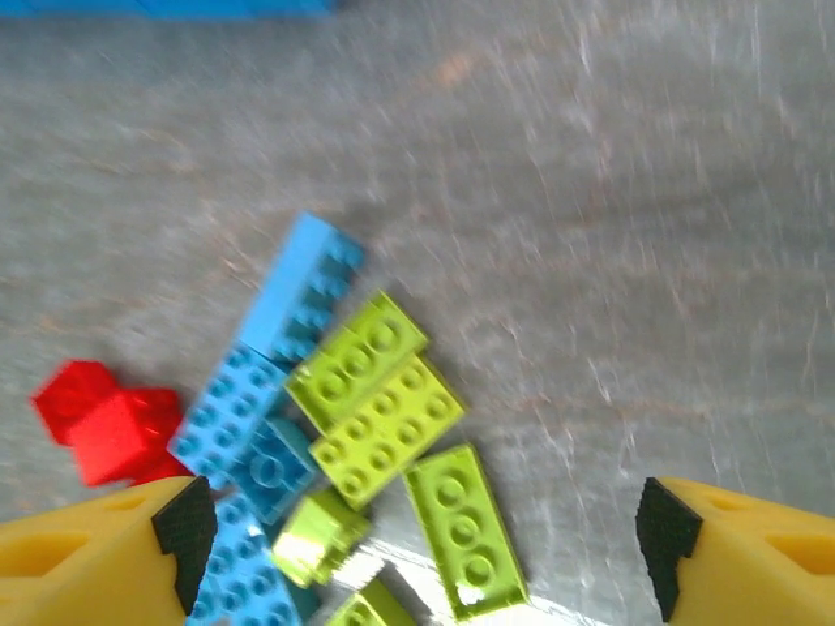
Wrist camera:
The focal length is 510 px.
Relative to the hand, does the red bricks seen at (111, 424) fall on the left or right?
Left
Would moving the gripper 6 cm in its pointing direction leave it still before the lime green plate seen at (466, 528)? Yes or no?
Yes
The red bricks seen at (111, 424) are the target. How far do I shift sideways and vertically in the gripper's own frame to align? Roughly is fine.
15 cm left / 8 cm down
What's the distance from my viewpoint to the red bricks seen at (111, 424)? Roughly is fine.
24 cm
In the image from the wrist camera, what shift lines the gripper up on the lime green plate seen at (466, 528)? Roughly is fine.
2 cm right / 10 cm down
